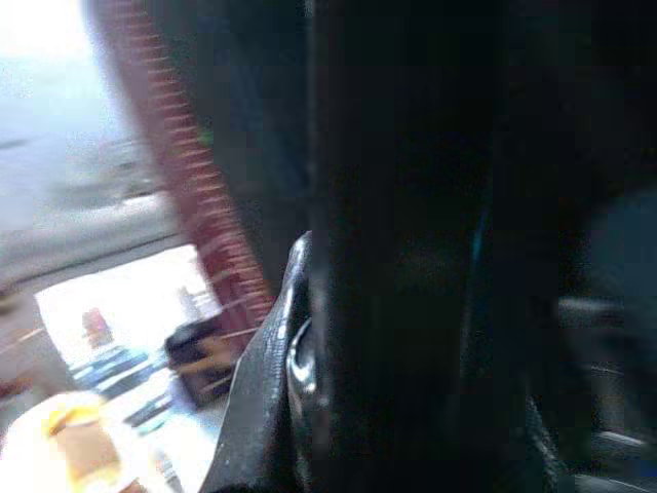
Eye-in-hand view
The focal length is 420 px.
how far away is point [287, 382] from the camera in this shot
~60 millimeters.
Q: distance between point [375, 211] and point [261, 437]?
~34 millimeters.
How far apart, point to point, are point [549, 455] and point [287, 382]?
~40 millimeters.
dist point [220, 458] to point [247, 458]?
~4 millimeters.
What's the depth of point [247, 458] in this frame?
~54 millimeters.
